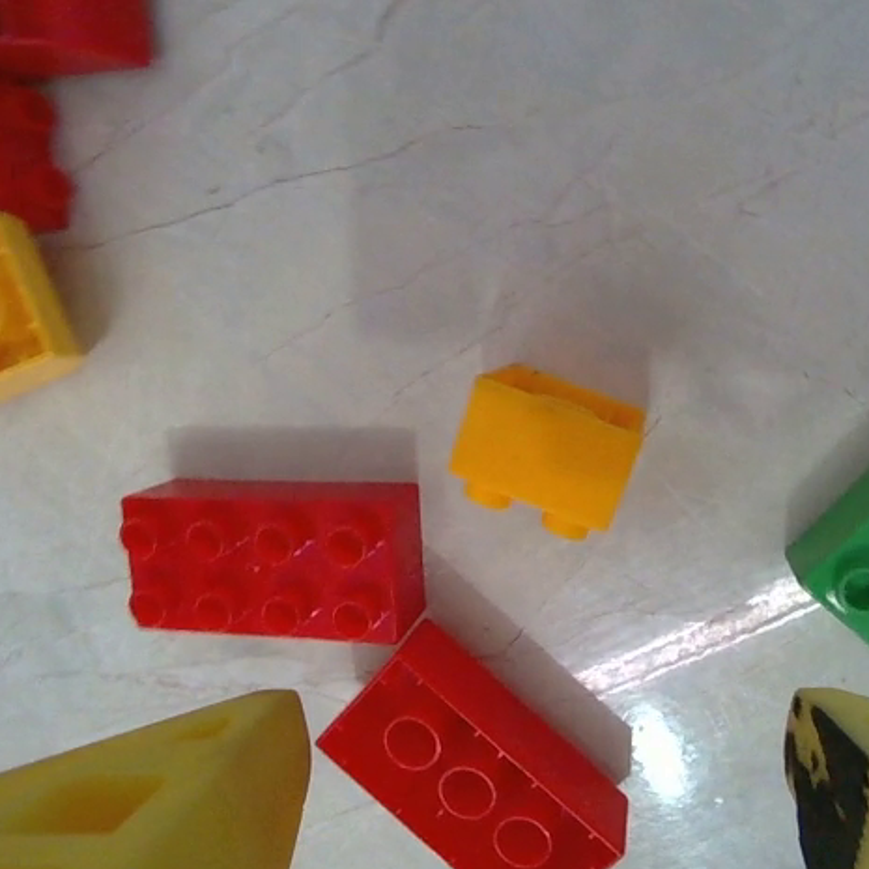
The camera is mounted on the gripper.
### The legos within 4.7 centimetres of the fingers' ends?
no

